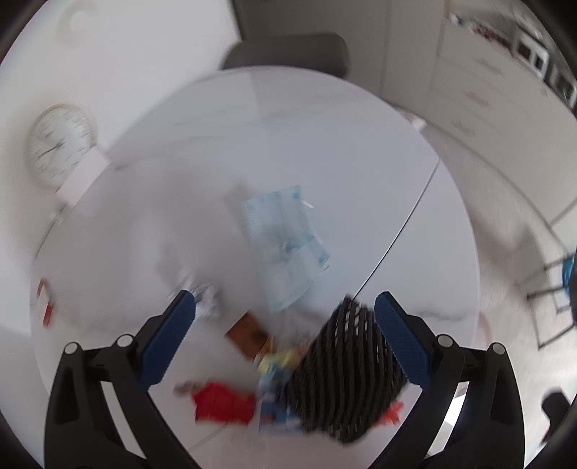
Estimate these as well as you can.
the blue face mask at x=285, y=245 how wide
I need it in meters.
0.082

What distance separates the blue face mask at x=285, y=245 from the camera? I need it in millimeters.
286

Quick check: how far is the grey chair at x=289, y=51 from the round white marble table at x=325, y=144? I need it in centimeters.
50.5

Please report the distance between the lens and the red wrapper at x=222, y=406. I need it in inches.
6.8

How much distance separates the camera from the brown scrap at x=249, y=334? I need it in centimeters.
23.0

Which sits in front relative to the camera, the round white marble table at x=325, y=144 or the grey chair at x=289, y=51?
round white marble table

